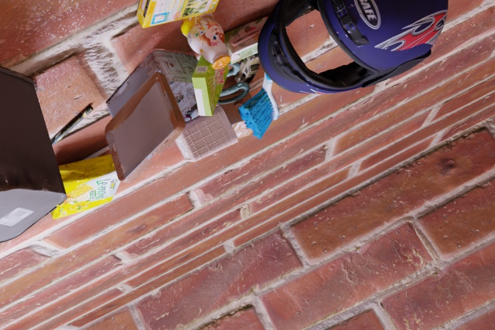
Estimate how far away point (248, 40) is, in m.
1.15
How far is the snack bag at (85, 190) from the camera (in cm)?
138.0
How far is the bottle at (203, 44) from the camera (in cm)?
104.2
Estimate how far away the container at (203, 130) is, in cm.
133.3
